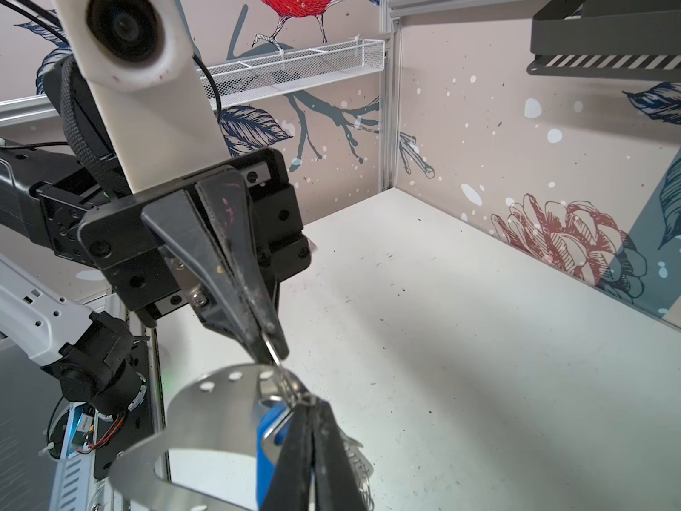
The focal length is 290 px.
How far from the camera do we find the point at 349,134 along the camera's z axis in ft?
2.62

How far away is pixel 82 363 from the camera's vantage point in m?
0.32

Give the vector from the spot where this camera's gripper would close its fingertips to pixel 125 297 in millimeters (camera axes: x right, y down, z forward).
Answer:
(-94, -30, 35)

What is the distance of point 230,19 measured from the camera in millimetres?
539

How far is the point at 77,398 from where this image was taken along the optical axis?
1.093 feet

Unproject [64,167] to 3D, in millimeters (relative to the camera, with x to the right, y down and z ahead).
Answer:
(-232, -69, 218)

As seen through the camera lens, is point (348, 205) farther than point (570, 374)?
Yes

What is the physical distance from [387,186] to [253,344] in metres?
0.90

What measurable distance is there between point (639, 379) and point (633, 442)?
0.306 ft

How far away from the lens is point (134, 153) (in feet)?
0.38

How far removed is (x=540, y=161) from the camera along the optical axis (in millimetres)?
582

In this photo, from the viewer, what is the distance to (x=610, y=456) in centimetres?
35.7

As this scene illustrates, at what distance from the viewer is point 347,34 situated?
67.4 cm

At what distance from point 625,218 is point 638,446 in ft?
1.06

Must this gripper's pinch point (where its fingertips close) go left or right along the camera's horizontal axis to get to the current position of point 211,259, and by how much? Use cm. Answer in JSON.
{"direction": "left", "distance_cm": 3.6}

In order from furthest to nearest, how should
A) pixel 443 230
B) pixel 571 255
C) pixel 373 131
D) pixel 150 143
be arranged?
pixel 373 131, pixel 443 230, pixel 571 255, pixel 150 143

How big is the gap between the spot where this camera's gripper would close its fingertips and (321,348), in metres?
0.40

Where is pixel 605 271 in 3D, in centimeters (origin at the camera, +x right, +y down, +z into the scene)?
(46.7, 2.6, 55.9)

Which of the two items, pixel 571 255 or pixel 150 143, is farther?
pixel 571 255

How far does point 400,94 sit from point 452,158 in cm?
22.2

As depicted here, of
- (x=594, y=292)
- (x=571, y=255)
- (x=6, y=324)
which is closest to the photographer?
(x=6, y=324)

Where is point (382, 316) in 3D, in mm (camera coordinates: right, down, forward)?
(72, 101, 522)

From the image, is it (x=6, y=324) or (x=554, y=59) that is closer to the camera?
(x=6, y=324)

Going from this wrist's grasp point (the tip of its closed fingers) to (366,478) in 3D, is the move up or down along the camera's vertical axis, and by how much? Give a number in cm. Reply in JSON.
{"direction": "down", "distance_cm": 18.7}

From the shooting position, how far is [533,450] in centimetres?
36.3

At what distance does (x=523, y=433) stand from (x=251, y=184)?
42.4 centimetres

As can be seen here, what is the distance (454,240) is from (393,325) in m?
0.27
